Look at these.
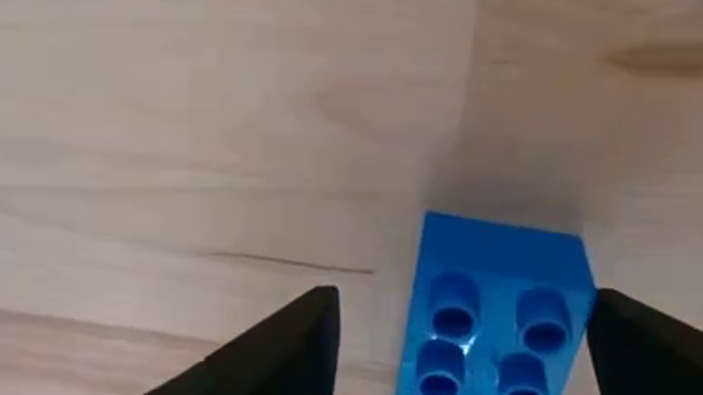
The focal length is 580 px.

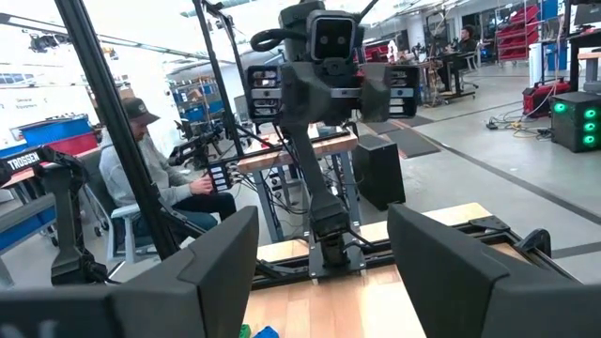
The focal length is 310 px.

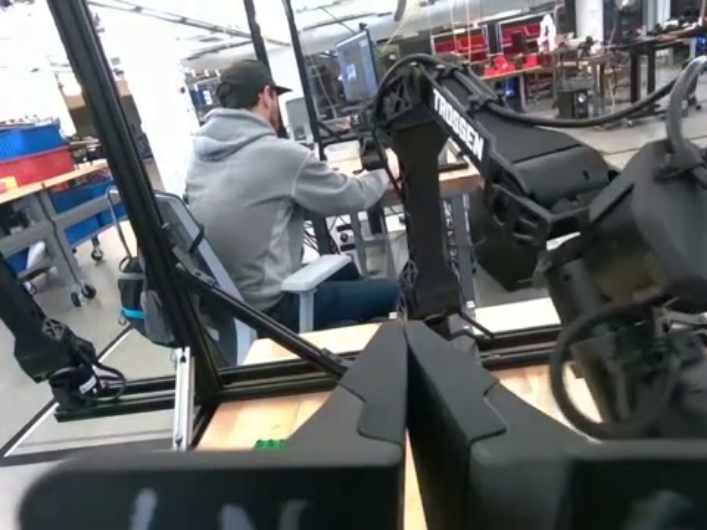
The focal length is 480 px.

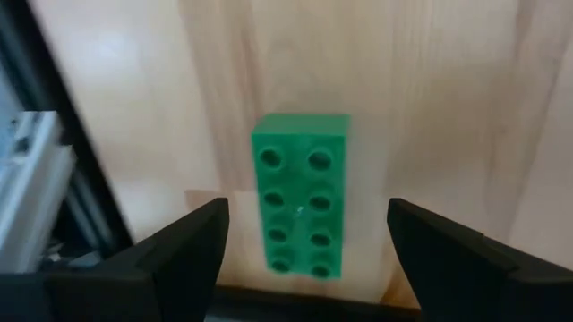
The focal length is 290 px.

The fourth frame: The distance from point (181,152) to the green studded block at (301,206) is 0.06 m.
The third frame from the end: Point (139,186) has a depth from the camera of 0.62 m.
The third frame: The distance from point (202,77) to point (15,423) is 3.98 m.
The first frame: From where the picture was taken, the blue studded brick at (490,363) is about 0.10 m away.
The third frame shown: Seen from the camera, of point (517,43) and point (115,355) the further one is point (517,43).
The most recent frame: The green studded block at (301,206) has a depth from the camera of 0.10 m.
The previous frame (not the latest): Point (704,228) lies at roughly 0.21 m from the camera.
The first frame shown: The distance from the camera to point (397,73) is 0.10 m.
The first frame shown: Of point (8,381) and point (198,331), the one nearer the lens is point (198,331).
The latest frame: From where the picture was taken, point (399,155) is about 0.10 m away.
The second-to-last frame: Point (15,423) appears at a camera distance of 2.35 m.
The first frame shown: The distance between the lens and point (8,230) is 0.14 m.
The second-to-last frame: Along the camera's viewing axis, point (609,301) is 0.27 m out.
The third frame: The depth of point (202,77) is 5.16 m.
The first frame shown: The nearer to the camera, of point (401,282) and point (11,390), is point (401,282).
